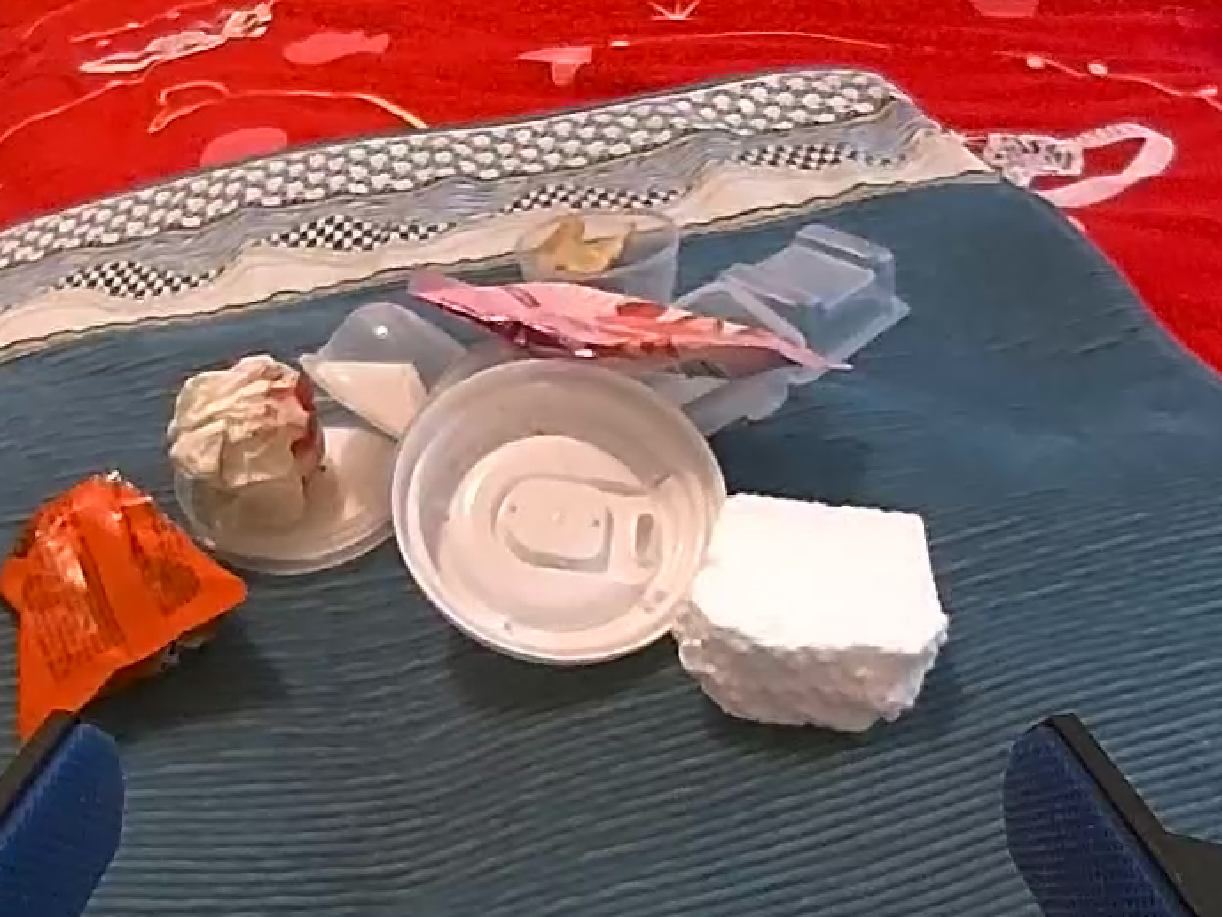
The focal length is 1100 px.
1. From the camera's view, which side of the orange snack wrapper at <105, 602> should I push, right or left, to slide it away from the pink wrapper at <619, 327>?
right
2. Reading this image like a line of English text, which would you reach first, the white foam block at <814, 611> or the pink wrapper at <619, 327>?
the pink wrapper
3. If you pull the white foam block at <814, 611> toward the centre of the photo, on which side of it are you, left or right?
left
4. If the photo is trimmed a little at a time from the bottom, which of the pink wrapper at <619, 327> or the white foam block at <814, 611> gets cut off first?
the white foam block
